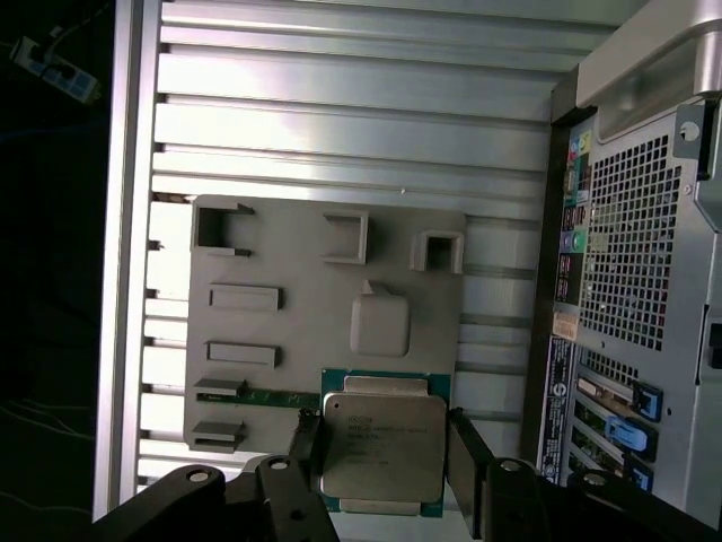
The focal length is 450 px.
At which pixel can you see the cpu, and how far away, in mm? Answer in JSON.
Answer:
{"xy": [378, 453], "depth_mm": 152}

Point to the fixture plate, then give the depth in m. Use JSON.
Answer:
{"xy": [293, 326], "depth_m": 0.359}

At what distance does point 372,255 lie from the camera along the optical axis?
1.168 feet

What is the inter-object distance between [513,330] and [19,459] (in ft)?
4.88

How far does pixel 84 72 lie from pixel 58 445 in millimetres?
1020

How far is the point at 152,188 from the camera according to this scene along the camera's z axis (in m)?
0.36

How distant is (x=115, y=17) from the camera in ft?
1.16

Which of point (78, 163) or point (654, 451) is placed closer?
point (654, 451)

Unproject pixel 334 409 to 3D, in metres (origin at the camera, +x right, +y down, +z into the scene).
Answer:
(-0.008, 0.044, 0.151)

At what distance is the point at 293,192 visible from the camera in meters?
0.36

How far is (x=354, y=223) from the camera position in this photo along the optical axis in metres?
0.35

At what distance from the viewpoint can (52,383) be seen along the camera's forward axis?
1230mm

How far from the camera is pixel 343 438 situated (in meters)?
0.15

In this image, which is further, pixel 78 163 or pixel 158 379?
pixel 78 163

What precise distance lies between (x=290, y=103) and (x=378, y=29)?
0.09 m

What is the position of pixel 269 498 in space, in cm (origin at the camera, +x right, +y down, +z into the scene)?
(-1.9, 4.5, 9.2)

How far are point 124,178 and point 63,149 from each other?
103.2cm

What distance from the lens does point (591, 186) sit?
0.30m

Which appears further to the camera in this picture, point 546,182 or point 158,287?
point 158,287
